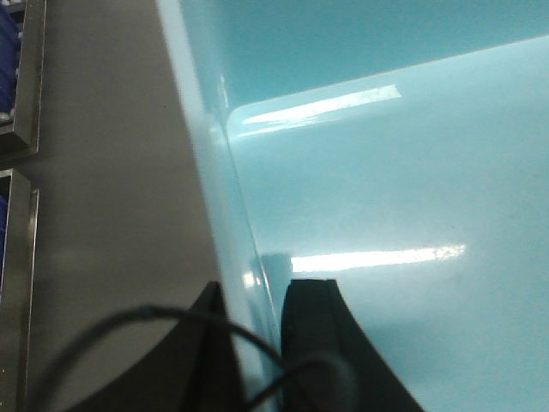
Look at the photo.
The surface at (x=473, y=51) vs the surface at (x=225, y=390): is the first one nearer the camera? no
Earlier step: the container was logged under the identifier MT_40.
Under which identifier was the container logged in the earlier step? MT_40
Estimate the distance that separates the surface at (x=225, y=390) and the pale-blue bin at (x=386, y=171). In centimeters, please. Roughly is fine. Spell it out. fourteen centimetres
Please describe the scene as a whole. A light-blue container with a smooth, shiny interior fills most of the right side of the view, and bright reflections appear on its inner surface. Dark, blurred gripper parts and a curved black cable are in the foreground at the bottom. To the left is a grey surface with metal-edged frames that hold something dark blue.
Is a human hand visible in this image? No, none is visible.
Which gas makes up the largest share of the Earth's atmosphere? Nitrogen
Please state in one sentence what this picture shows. The picture shows a close view into a smooth, light-blue container, with dark gripper parts at the bottom edge and a grey surface to the left.
